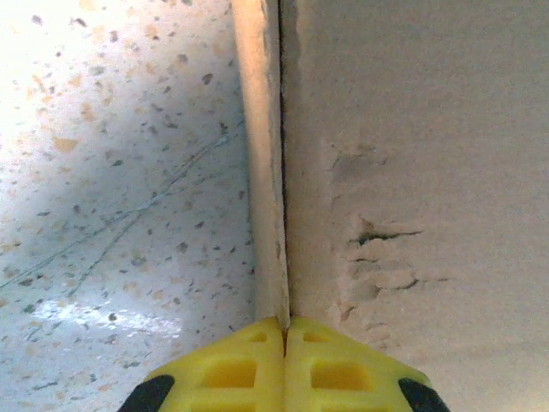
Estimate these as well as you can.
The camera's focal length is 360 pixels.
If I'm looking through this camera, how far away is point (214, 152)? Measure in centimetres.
11.3 cm
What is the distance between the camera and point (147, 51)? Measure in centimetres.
9.6 cm
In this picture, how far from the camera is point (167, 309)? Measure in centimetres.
12.0 cm
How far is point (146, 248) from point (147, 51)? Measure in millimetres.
57 mm
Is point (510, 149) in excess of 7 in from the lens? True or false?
false
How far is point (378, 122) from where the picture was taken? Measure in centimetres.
12.7 cm
